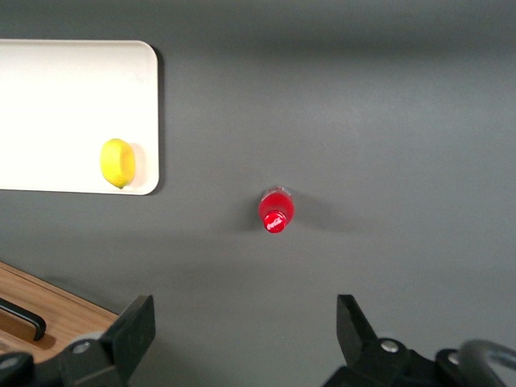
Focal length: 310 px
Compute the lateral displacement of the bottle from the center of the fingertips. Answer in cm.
2.8 cm right.

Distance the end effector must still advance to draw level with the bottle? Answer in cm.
24.5 cm.

